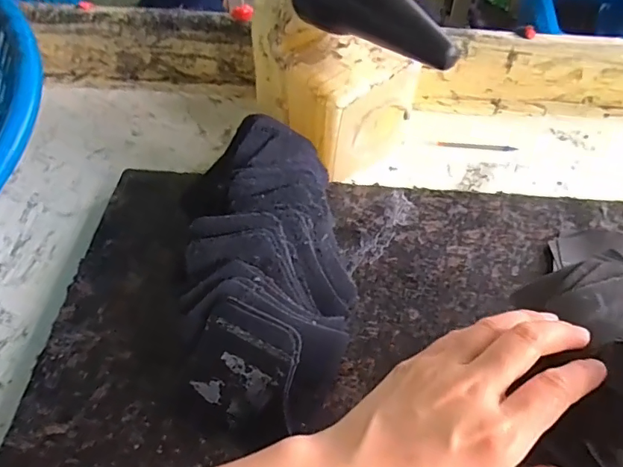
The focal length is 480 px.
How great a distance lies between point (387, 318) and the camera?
0.37 meters

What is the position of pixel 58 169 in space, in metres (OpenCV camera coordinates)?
(-0.264, -0.067, 0.507)

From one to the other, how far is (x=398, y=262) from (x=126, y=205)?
251 mm

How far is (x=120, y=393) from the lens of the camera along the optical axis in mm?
351

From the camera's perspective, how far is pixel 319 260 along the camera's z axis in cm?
33.9

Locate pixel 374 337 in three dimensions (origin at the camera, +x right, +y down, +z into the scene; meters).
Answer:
(0.049, 0.080, 0.366)

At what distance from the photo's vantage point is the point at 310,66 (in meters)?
0.40

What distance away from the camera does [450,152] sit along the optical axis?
49.9cm

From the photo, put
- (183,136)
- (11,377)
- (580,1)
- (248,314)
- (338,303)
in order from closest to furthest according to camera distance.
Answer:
(248,314)
(338,303)
(11,377)
(183,136)
(580,1)

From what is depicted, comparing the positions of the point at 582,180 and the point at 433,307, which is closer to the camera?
the point at 433,307

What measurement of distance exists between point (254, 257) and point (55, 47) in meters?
0.44

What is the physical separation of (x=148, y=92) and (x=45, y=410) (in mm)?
365

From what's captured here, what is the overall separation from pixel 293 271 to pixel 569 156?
13.57 inches

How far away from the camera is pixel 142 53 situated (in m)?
0.56

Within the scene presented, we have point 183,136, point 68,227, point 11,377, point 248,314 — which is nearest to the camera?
point 248,314

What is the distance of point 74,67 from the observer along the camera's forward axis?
585mm

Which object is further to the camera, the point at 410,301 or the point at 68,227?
the point at 68,227

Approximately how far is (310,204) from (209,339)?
0.365 feet

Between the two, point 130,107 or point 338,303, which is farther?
point 130,107

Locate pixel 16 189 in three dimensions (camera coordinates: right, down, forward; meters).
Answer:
(-0.301, -0.045, 0.498)

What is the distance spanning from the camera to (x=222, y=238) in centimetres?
30.0

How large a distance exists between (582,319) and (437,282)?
0.12 meters

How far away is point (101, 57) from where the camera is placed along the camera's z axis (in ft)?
1.87
